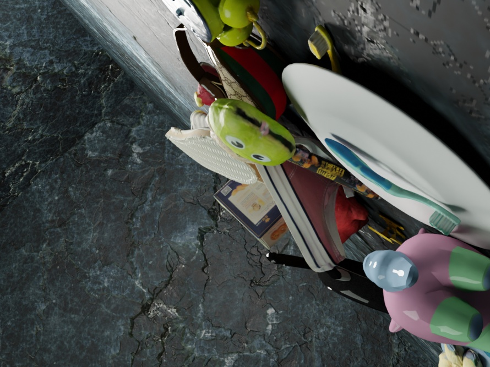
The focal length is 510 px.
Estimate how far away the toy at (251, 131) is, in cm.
49.6
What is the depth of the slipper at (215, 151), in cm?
74.9
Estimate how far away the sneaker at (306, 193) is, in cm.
62.6
